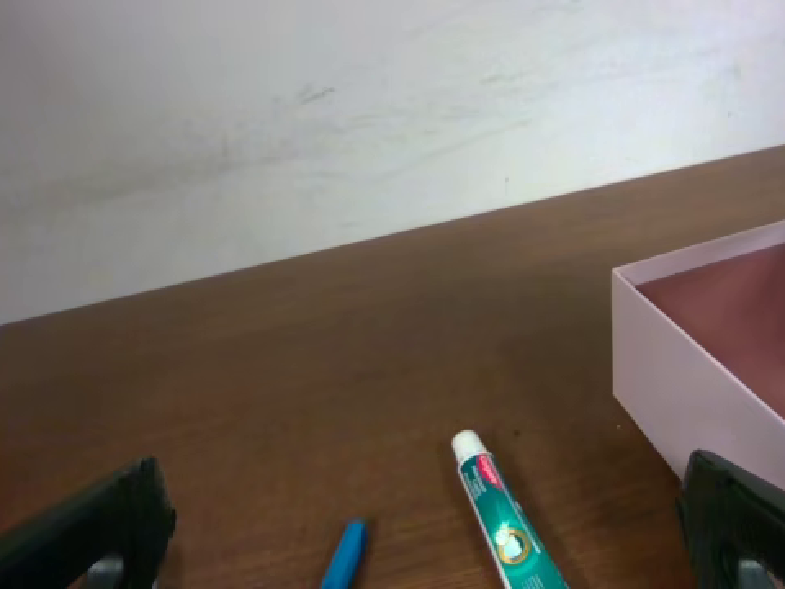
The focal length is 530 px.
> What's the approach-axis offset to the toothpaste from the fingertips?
0.122 m
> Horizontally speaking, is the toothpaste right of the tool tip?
Yes
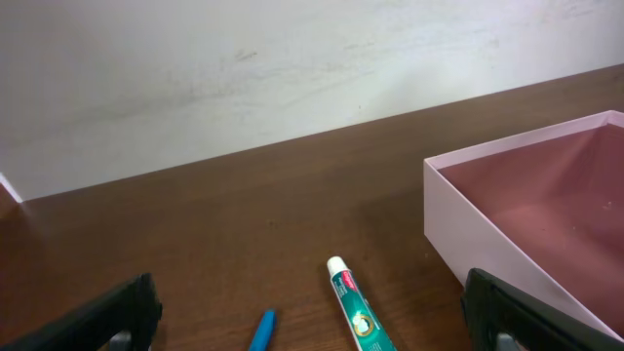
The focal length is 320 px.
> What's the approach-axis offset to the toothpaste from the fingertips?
0.102 m
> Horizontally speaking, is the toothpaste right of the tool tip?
Yes
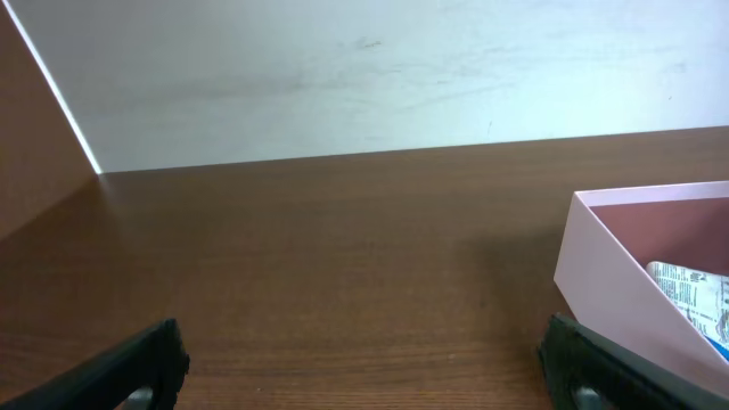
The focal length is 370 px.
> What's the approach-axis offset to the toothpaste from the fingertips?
0.142 m
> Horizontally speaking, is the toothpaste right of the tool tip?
Yes
